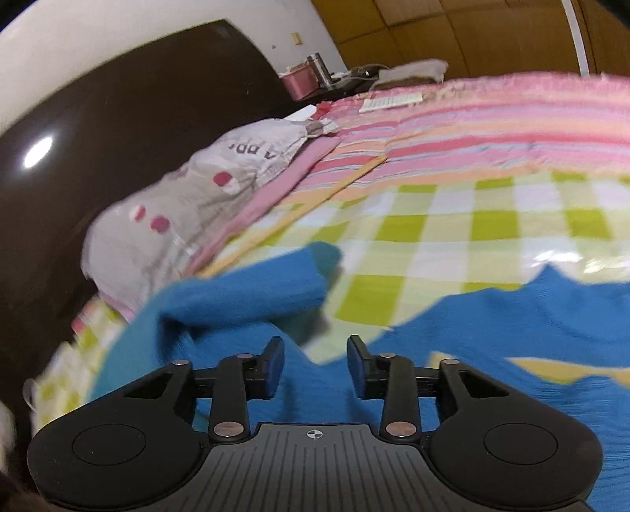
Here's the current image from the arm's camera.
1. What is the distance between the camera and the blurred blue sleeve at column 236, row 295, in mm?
213 millimetres.
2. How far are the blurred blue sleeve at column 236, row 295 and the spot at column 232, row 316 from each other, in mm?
15 millimetres.
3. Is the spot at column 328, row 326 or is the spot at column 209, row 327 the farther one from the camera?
The spot at column 328, row 326.
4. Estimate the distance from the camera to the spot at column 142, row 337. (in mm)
267 millimetres.
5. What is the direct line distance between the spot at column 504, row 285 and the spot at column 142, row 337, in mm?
354 millimetres.
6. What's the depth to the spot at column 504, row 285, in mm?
215 millimetres.
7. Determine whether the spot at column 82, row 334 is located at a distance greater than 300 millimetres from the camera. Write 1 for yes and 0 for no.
1
